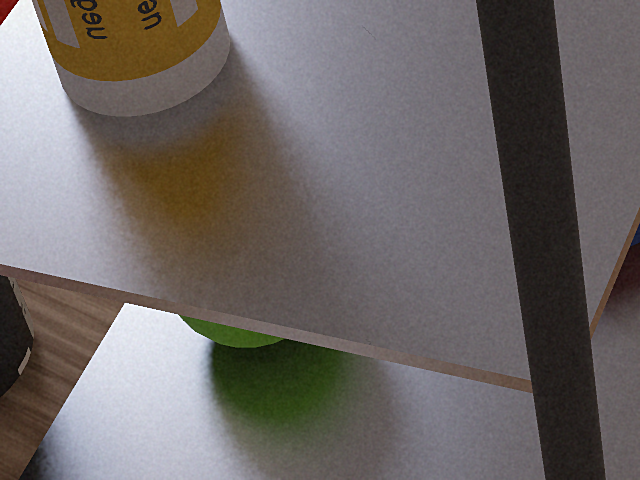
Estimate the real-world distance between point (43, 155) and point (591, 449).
Around 196 mm

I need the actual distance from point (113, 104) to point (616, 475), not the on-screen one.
Around 216 mm

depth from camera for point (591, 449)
Around 539 mm

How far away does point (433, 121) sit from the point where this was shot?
Around 606 mm

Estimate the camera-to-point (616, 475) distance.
Around 695 mm

